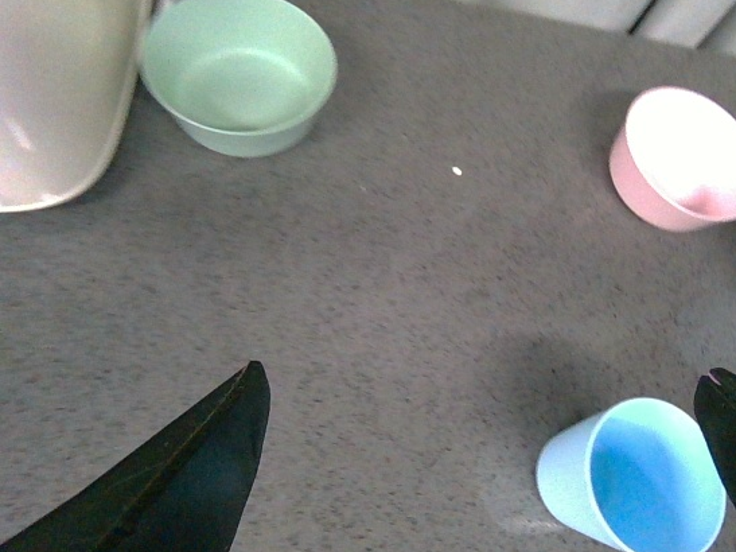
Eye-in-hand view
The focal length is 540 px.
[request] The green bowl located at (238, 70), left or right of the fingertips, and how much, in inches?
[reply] 5.7 in left
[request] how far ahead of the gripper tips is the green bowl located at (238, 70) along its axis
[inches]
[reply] 12.9 in
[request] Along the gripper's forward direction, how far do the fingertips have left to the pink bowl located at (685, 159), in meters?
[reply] 0.354 m
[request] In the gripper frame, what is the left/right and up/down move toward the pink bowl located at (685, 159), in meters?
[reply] 0.204 m right; 0.072 m down
